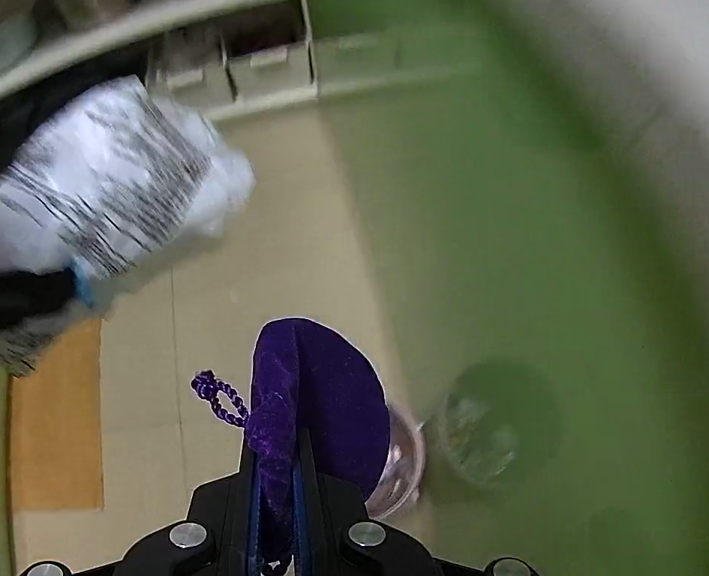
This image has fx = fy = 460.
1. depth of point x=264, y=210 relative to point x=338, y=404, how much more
92.2 cm
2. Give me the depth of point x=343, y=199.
106.2 cm
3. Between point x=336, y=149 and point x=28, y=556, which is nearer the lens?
Point x=28, y=556
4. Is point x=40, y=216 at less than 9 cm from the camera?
No
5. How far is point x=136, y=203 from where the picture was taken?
16.0 cm
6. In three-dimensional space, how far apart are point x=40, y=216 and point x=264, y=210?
93.2 cm
